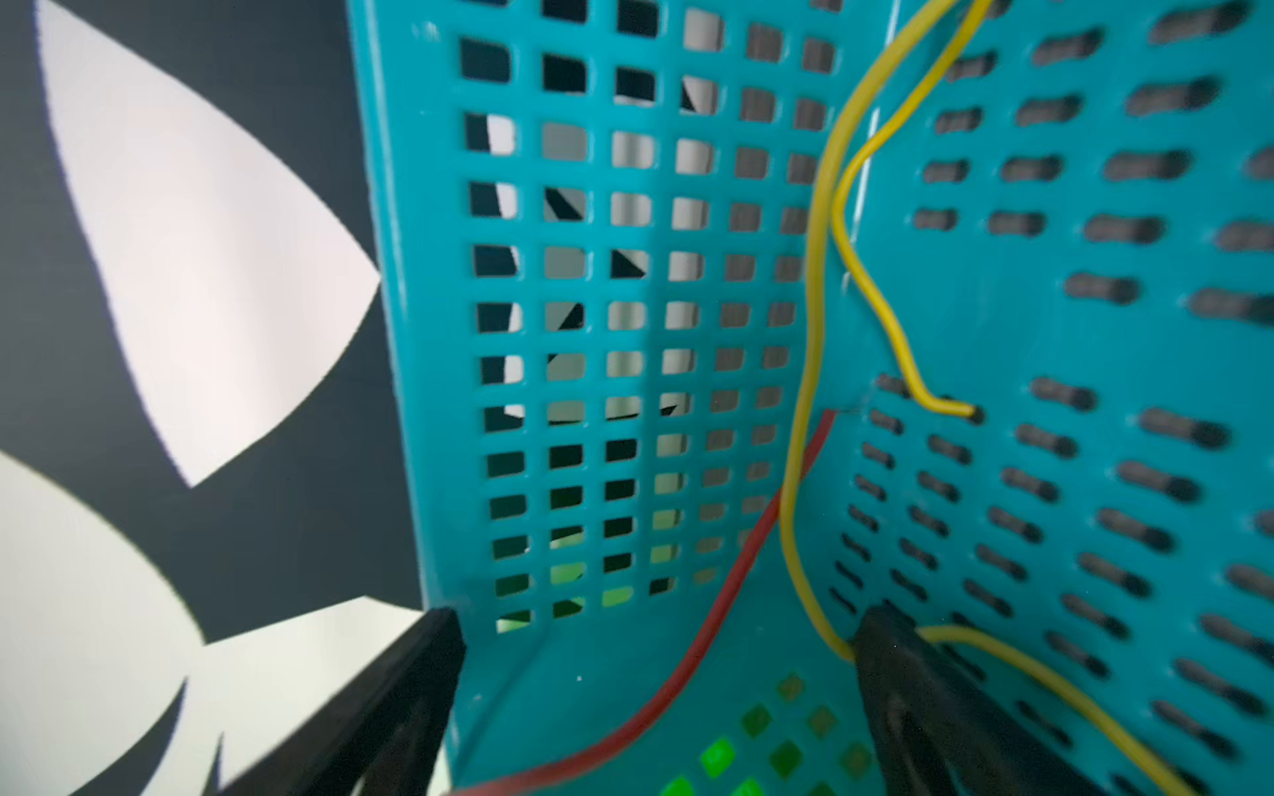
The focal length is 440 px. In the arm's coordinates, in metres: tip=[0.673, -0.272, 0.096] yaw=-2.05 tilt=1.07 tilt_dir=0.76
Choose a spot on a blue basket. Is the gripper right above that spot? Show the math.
Blue basket: pixel (594, 144)
Going straight down, the gripper lands at: (825, 558)
Error right in the image ≈ -0.008 m
Error up in the image ≈ 0.093 m
Image right, in the arm's axes = (cos(yaw), sin(yaw)) = (cos(-2.05), sin(-2.05)) = (-0.461, -0.887)
Image up, in the arm's axes = (-sin(yaw), cos(yaw)) = (0.887, -0.461)
Move = error right × image right + error up × image up = -0.008 × (-0.461, -0.887) + 0.093 × (0.887, -0.461) = (0.086, -0.036) m
Goal = tip + move = (0.673, -0.272) + (0.086, -0.036) = (0.759, -0.308) m
Length of the move = √(0.086² + (-0.036)²) = 0.093 m
Lined up (within 0.02 m)? 0.093 ≥ 0.02, so no
